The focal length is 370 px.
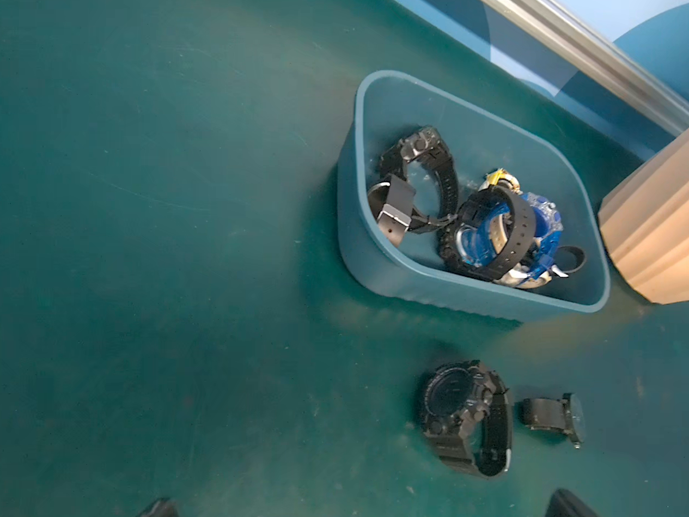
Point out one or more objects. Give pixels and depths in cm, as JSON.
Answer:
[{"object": "blue-dialled watch", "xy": [553, 417], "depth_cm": 27.5}, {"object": "blue-grey storage box", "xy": [354, 176], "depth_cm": 23.3}]

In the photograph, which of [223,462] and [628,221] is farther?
[628,221]

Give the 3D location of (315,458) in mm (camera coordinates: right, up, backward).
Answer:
(-17, -113, -215)

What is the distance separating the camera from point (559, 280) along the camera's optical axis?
0.332 metres

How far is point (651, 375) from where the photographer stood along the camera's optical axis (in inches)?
14.94

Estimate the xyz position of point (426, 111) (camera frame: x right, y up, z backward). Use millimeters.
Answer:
(68, 112, -303)

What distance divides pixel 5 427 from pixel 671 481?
0.525m

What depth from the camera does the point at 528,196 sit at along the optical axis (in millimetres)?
302

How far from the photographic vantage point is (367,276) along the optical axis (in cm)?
25.3

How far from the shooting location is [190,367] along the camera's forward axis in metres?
0.208

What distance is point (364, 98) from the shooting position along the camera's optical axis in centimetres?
26.8

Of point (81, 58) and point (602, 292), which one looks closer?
point (81, 58)

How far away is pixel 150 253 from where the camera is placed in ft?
0.732

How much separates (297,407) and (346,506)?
2.46 inches

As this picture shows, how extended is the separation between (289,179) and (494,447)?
0.240 m

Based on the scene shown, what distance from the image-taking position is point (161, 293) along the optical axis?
217mm

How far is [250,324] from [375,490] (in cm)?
12.5

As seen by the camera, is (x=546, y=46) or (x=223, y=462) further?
(x=546, y=46)
